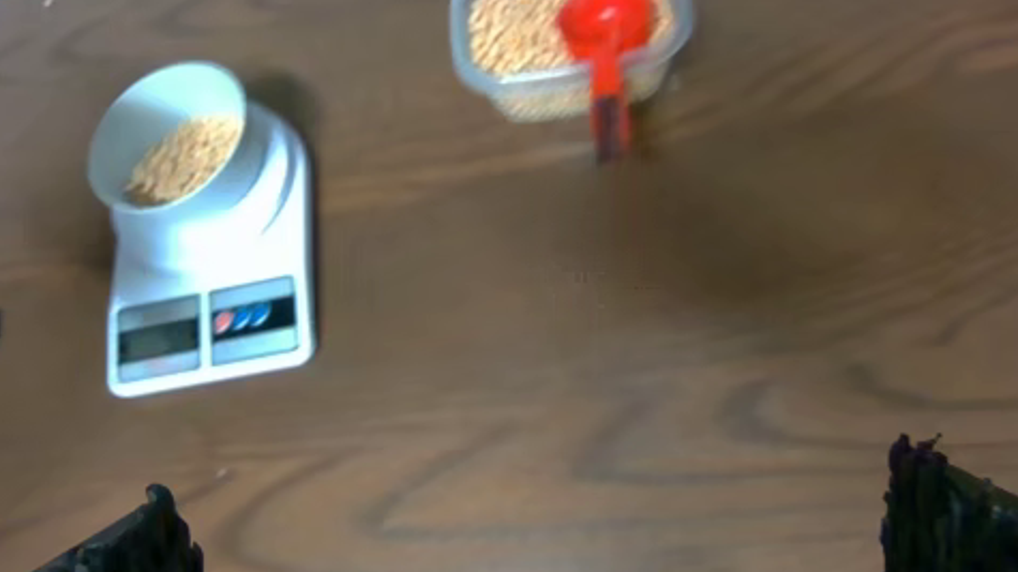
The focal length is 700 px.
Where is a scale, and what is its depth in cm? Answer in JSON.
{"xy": [208, 311], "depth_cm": 49.0}
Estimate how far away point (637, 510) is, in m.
0.41
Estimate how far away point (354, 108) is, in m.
0.56
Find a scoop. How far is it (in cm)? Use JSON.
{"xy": [609, 9], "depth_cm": 47.5}
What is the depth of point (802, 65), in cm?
49.9
